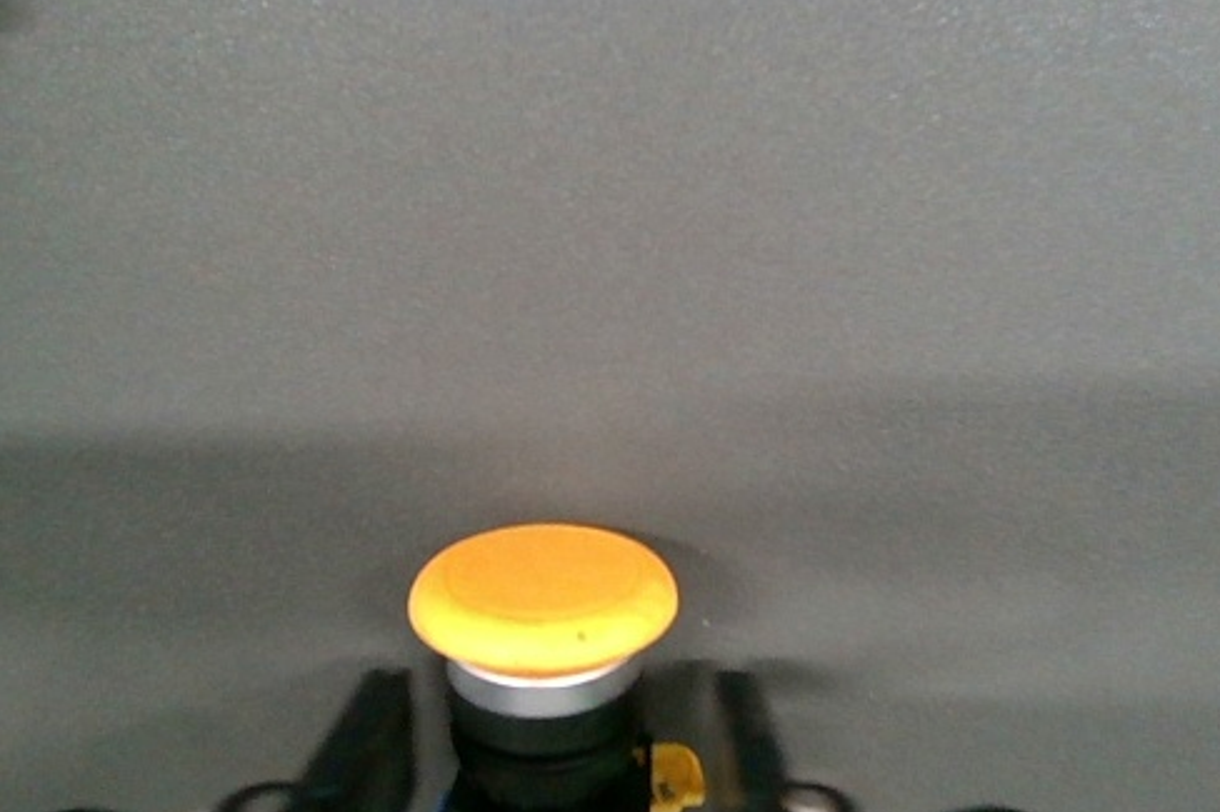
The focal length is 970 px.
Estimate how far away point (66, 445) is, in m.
0.159
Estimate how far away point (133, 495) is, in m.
0.161
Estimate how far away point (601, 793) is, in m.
0.145
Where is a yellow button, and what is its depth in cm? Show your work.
Pixel: (533, 600)
Endpoints: (411, 600), (676, 600)
Size in the image = 676 - 411 = 265 px
Real size: about 3.9 cm
Distance from the camera = focal length * real size / size in the image = 970 * 3.9 / 265 = 14.3 cm
